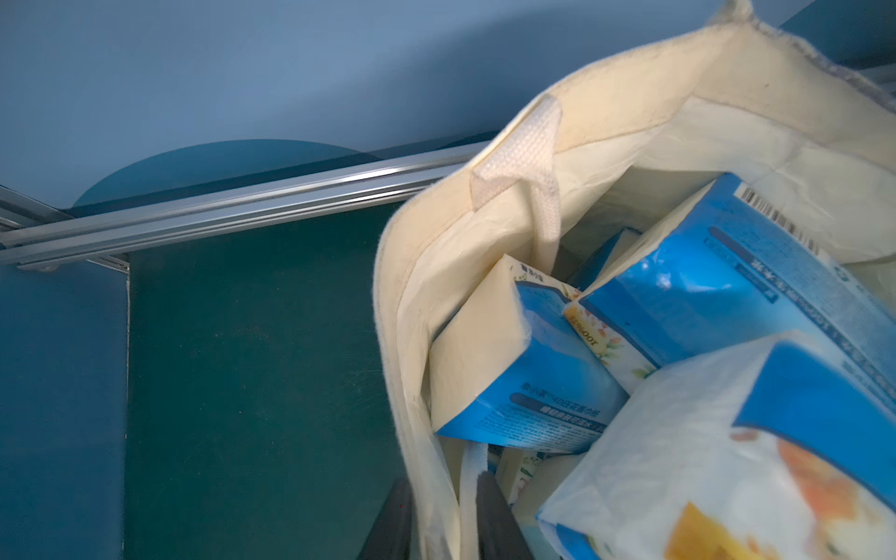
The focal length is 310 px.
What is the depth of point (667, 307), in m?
0.129
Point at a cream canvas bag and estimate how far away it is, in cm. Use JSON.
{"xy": [630, 121], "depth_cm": 12.8}
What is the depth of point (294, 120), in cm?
31.2
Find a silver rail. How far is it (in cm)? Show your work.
Location: (241, 198)
Edge pixels: (241, 188), (249, 228)
Span in the image = √((249 - 241)² + (228 - 188)²) = 41 px
True span ≈ 4.5 cm
Depth = focal length × true span / span in the image = 310 × 4.5 / 41 = 34.0 cm
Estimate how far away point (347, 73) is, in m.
0.273
